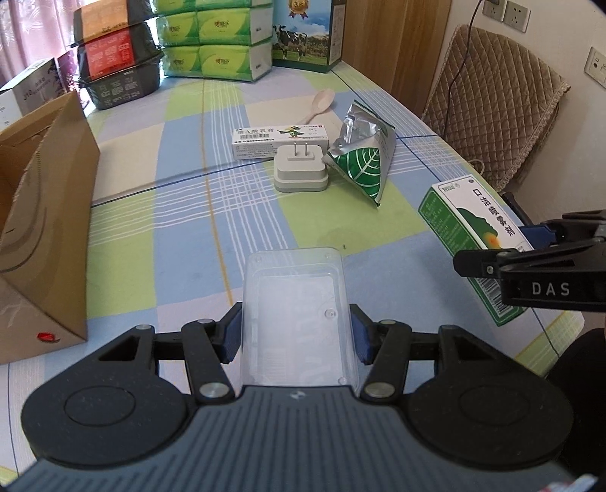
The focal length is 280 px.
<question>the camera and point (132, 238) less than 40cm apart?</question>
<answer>yes</answer>
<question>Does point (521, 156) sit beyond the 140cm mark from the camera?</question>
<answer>no</answer>
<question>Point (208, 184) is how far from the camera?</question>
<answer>about 32.8cm</answer>
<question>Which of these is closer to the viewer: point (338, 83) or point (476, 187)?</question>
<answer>point (476, 187)</answer>
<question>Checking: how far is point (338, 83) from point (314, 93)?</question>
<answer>about 8.1cm</answer>
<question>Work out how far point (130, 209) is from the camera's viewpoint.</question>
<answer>about 30.1cm</answer>
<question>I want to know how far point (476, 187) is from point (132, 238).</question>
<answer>about 33.7cm</answer>
